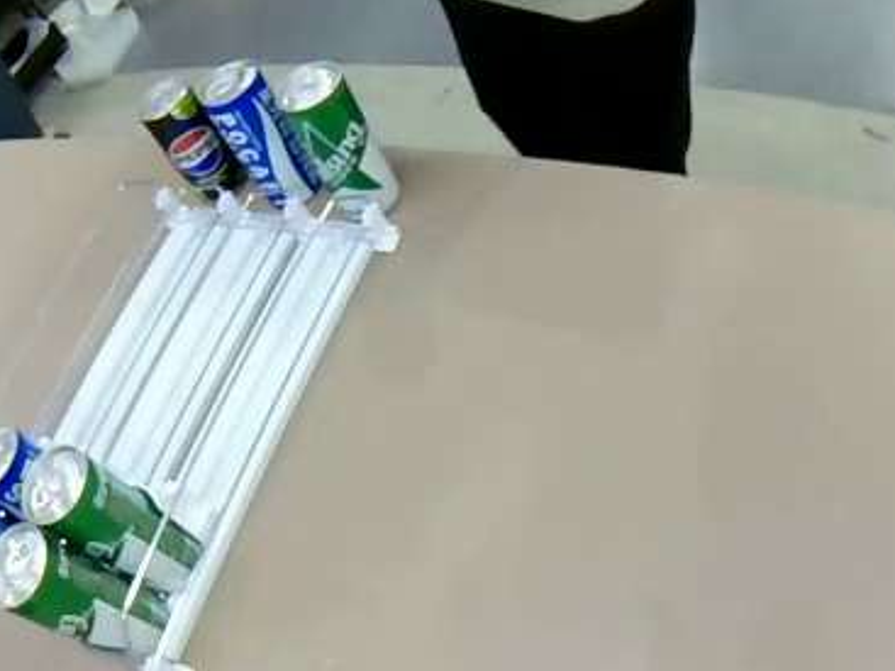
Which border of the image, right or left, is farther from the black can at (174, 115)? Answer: Right
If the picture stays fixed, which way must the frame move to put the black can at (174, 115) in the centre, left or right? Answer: Left
